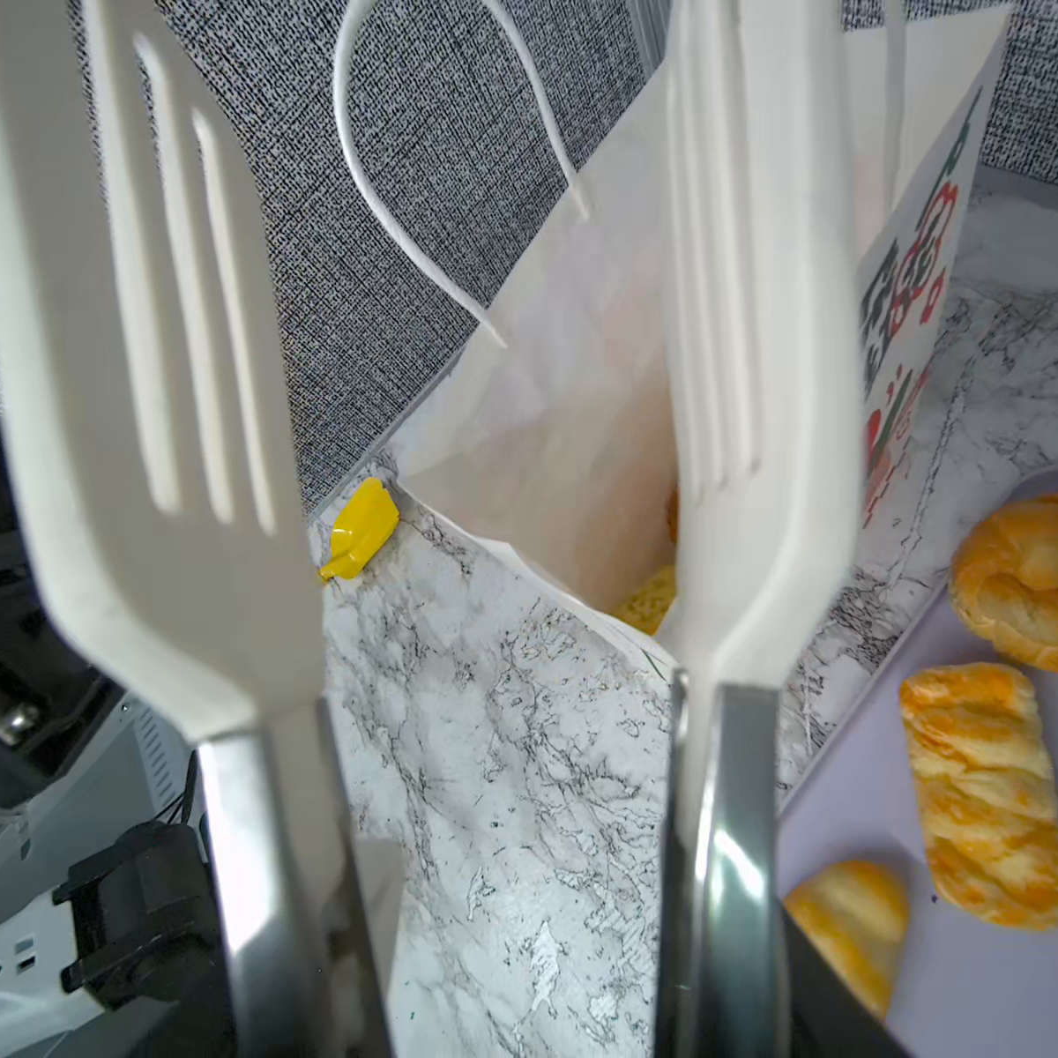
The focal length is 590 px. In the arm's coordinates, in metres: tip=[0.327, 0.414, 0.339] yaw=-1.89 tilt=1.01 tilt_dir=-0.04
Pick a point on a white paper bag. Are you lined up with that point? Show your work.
White paper bag: at (572, 365)
Where the gripper would land if it went straight down: (743, 854)
Offset right in the image ~ -0.017 m
Offset up in the image ~ 0.164 m
Image right, in the arm's axes = (cos(yaw), sin(yaw)) = (cos(-1.89), sin(-1.89)) = (-0.314, -0.949)
Image up, in the arm's axes = (-sin(yaw), cos(yaw)) = (0.949, -0.314)
Move = offset right * image right + offset up * image up = -0.017 * (-0.314, -0.949) + 0.164 * (0.949, -0.314) = (0.161, -0.035) m
Target = tip + move = (0.327, 0.414) + (0.161, -0.035) = (0.488, 0.379) m
Length of the move = sqrt(0.161**2 + (-0.035)**2) = 0.165 m
Lined up (within 0.02 m)? 0.165 >= 0.02, so no
